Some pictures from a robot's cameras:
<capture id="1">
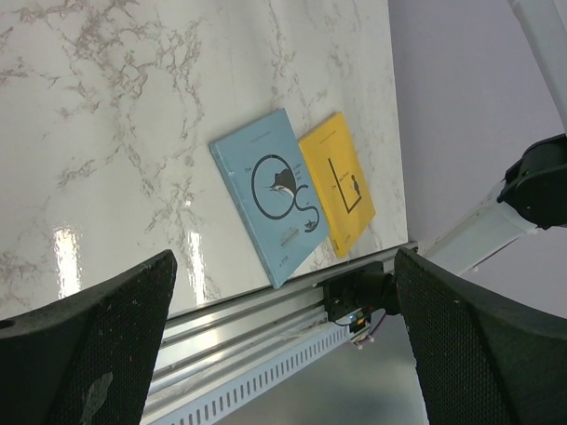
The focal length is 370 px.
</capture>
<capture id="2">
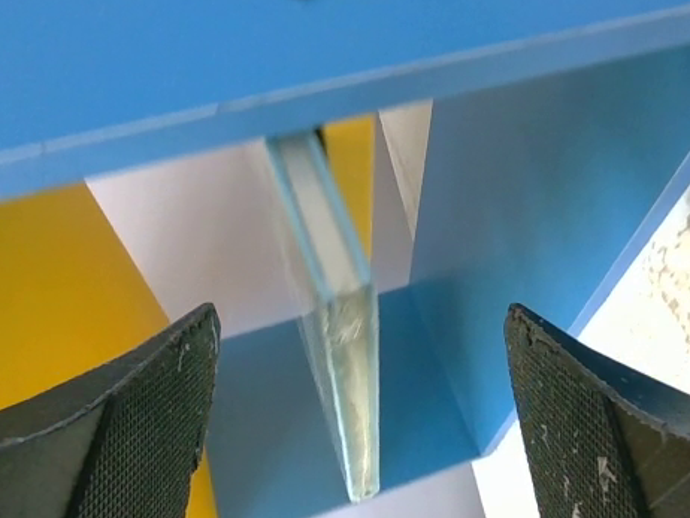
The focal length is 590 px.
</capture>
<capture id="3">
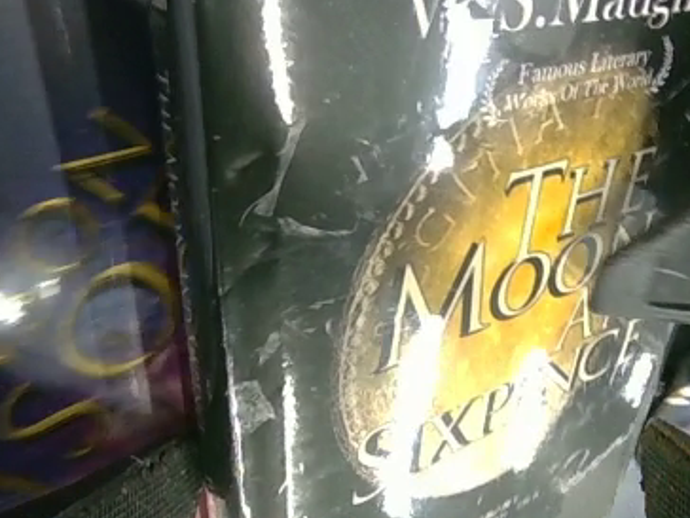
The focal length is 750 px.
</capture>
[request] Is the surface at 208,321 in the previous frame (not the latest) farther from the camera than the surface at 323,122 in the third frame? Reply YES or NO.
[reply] YES.
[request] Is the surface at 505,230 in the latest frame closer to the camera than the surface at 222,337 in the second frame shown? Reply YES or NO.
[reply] YES.
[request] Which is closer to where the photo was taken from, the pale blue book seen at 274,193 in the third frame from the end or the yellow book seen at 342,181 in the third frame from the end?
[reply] The pale blue book.
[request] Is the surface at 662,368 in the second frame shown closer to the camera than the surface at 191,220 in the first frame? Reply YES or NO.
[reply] YES.
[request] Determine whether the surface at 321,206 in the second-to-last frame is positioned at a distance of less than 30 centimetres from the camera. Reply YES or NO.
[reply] YES.
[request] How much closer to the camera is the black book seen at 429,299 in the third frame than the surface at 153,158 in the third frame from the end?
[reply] 24.6 centimetres.
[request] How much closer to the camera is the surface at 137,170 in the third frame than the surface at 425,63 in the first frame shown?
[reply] 73.5 centimetres.
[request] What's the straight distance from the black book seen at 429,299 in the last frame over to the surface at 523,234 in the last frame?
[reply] Around 2.6 centimetres.
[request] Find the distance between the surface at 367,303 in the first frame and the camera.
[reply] Around 63.1 centimetres.
